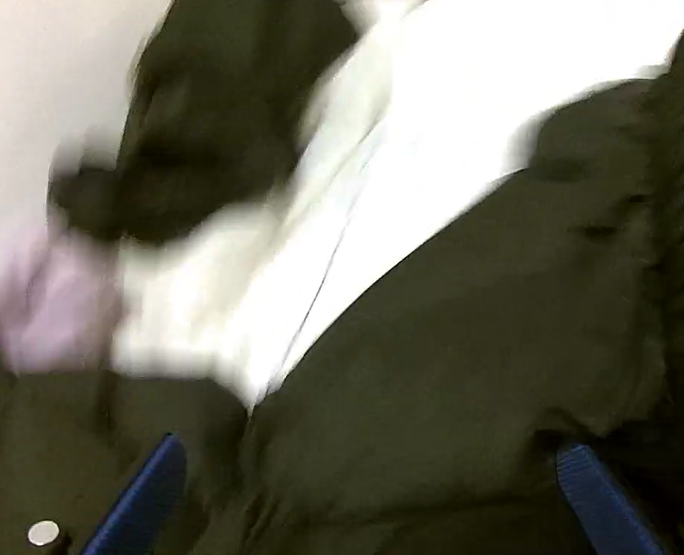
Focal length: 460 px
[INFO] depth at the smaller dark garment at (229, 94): 44 centimetres.
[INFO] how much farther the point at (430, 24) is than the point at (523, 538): 40 centimetres.
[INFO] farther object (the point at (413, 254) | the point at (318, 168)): The point at (318, 168).
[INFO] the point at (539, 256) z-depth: 18 centimetres.
